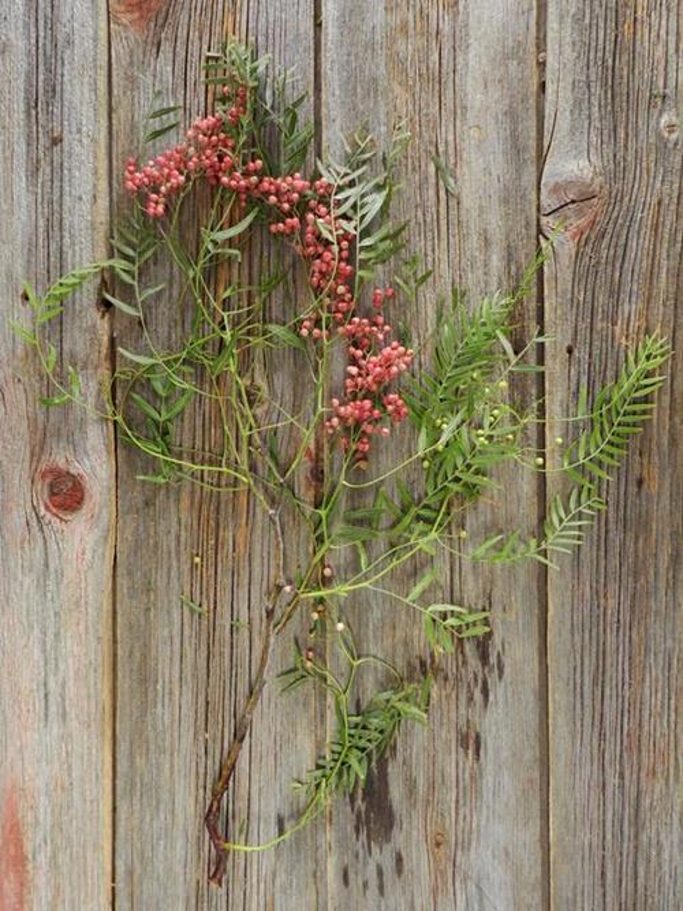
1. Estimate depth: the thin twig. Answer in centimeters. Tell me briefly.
About 98.8 centimetres.
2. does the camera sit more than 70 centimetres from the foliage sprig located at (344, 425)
Yes
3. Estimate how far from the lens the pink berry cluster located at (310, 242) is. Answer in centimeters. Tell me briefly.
The depth is 96.0 centimetres.
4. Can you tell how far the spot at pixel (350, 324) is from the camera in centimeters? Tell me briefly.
About 97.5 centimetres.
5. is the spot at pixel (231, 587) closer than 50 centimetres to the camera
No
